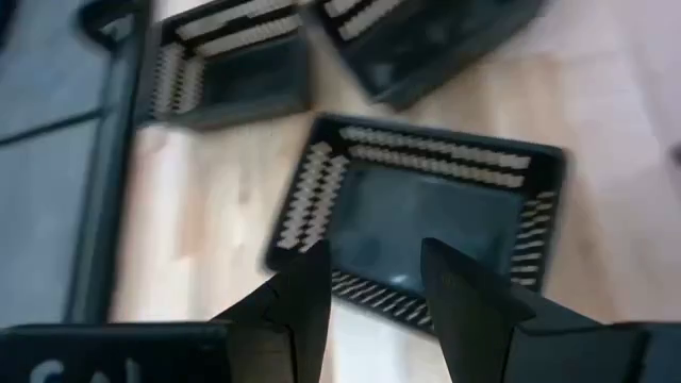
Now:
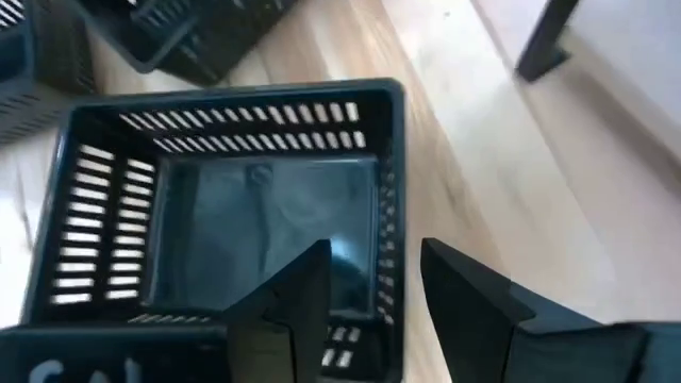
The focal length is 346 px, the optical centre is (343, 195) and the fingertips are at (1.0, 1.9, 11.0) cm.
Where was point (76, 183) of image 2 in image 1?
[302, 169]
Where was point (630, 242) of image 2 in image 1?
out of view
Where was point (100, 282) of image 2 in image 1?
[300, 239]
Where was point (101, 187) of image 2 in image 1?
[313, 175]
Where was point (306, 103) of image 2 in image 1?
[488, 149]
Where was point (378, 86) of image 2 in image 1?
[552, 152]
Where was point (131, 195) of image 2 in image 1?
[327, 183]
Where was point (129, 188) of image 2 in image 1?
[327, 178]
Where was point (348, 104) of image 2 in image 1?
[522, 157]
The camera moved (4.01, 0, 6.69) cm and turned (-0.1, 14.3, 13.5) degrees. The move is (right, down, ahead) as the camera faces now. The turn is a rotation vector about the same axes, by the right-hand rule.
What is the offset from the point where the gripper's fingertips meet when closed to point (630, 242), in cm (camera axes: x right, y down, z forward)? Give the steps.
In image 1: out of view, so can't triangulate
Depth: about 15.8 cm
Right of the camera: about 13.3 cm
Down from the camera: about 2.2 cm
From the fingertips = (right, down, depth) - fingertips = (13.3, 2.2, 15.8) - (1.0, 1.9, 11.0) = (12.3, 0.3, 4.8) cm
Would the fingertips close on that exact spot? no
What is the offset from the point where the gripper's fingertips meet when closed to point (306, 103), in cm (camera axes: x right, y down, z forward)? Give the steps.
In image 1: (488, 149)
Lens distortion: small
With the camera's turn undone = (488, 149) rotated by (0.1, -14.3, -13.5) degrees = (382, 131)
Disparity in x = 382 - 306 = 76 px
Pixels from centre = 382 - 343 = 39 px
Depth = (focal length * move right - pixels from centre * move ahead) / disparity = (346 * 4.01 - 39 * 6.69) / 76 = (1387.46 - 260.91) / 76 = 1126.55 / 76 = 14.8 cm
Right of the camera = (x - centre x) * depth / focal length = (306 - 343) * 14.8 / 346 = -1.6 cm
Down from the camera = (y - centre y) * depth / focal length = (103 - 195) * 14.8 / 346 = -3.9 cm
From the fingertips = (right, down, depth) - fingertips = (-1.6, -3.9, 14.8) - (1.0, 1.9, 11.0) = (-2.6, -5.8, 3.8) cm
Would the fingertips close on that exact spot? no
